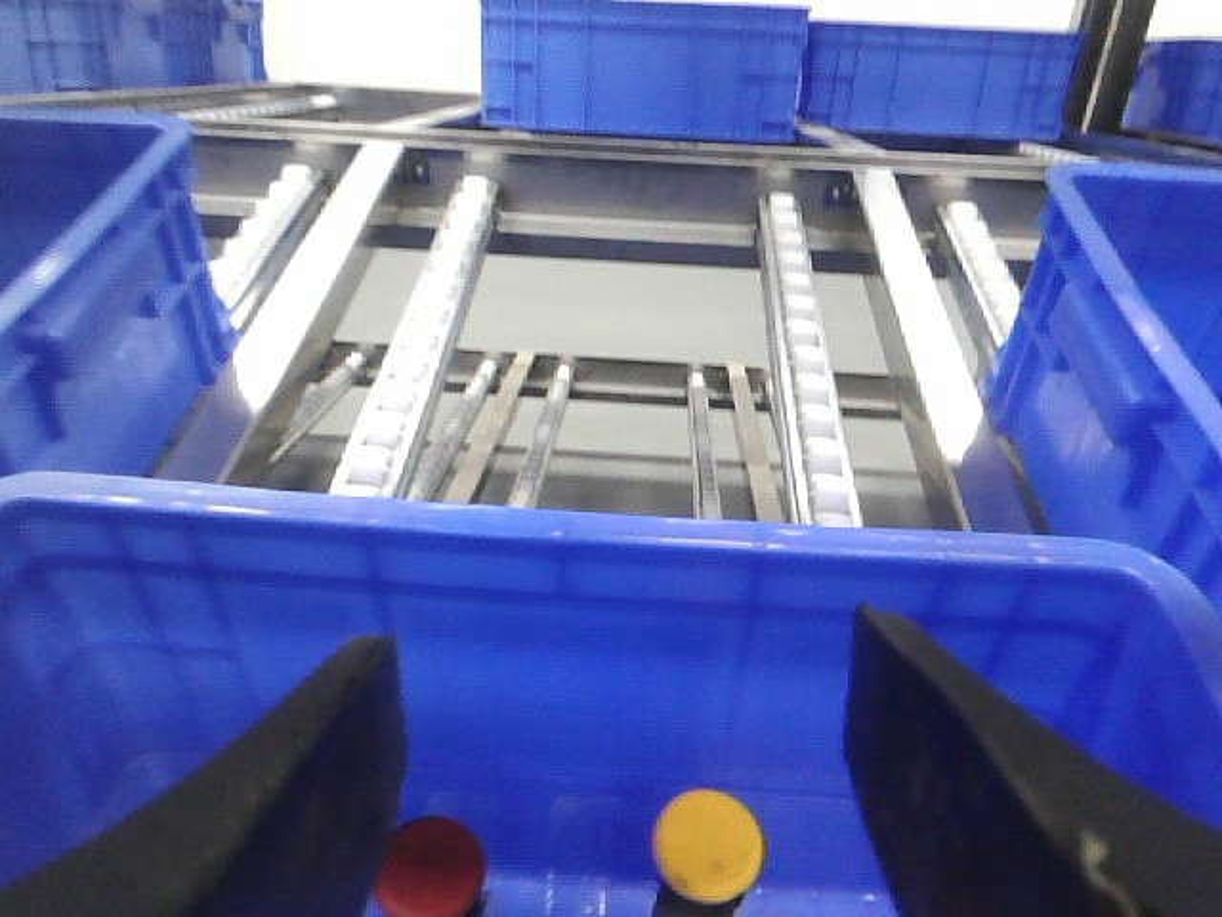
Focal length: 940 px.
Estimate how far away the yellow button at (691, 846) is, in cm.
33.0
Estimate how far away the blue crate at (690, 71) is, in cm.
127.1
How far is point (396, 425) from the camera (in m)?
0.60
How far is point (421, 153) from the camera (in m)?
0.95
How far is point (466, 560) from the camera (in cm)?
33.7
